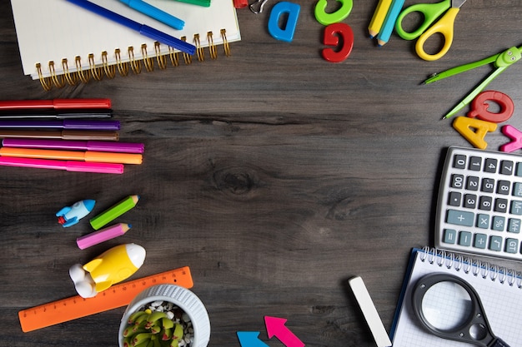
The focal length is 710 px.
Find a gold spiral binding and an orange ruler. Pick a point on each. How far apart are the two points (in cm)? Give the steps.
Gold spiral binding: at (124, 66), depth ≈ 63.8 cm
Orange ruler: at (98, 301), depth ≈ 64.3 cm
Difference across the image ≈ 21.4 cm
Depth difference = 64.3 - 63.8 = 0.5 cm
Total distance = √(difference across the image² + depth difference²) = √(21.4² + 0.5²) = 21.4 cm
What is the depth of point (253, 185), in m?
0.641
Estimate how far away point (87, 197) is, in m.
0.640
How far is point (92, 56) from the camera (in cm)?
62.7
